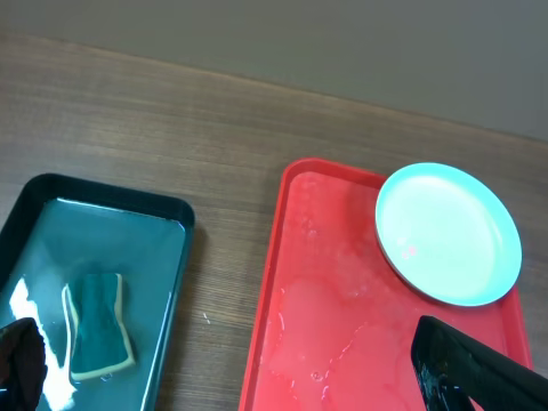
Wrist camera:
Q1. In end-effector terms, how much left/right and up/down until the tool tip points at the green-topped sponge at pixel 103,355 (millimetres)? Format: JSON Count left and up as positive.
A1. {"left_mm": 111, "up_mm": -191}

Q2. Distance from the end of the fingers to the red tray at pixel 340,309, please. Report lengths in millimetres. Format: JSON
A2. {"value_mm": 344}

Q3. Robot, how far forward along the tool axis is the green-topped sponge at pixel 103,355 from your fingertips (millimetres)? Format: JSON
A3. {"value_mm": 165}

